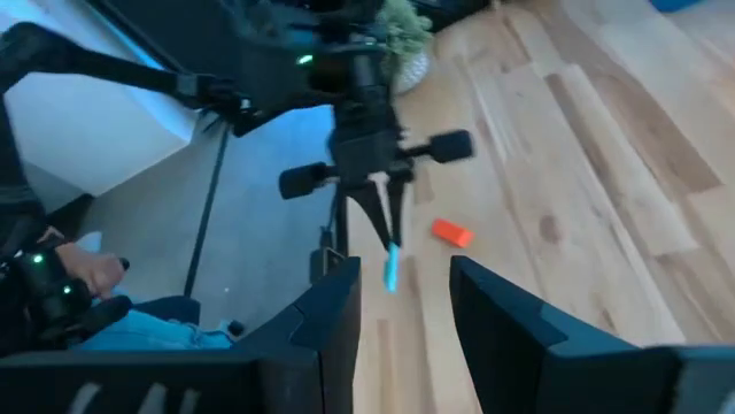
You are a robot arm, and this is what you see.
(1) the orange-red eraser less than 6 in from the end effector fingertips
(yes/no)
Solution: no
